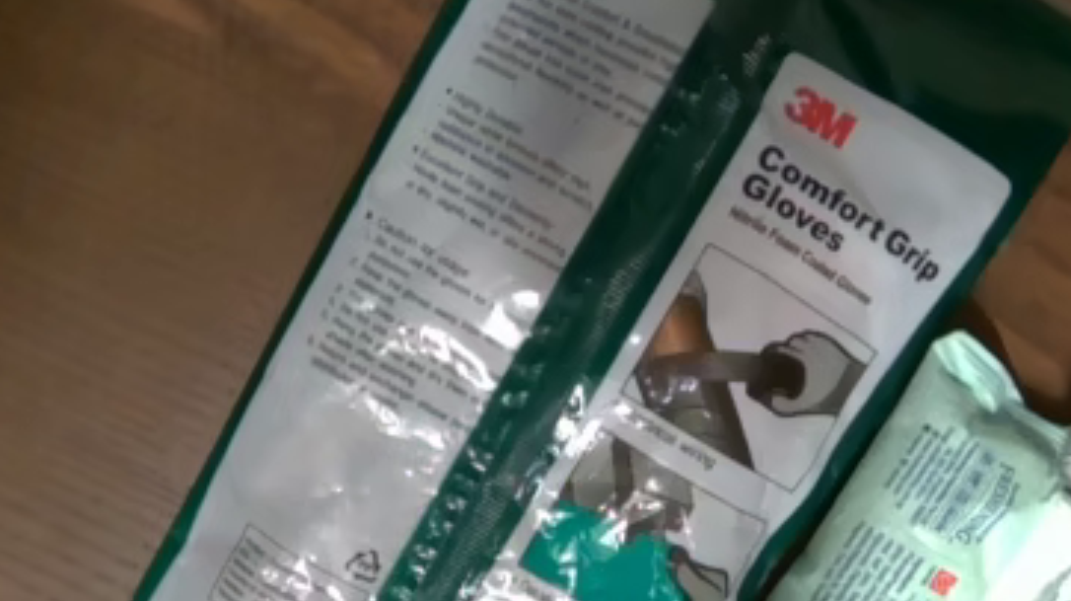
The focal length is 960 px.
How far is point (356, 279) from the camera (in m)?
0.22
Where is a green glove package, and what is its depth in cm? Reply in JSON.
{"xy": [744, 96], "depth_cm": 21.1}
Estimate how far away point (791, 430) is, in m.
0.22
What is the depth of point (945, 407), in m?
0.21
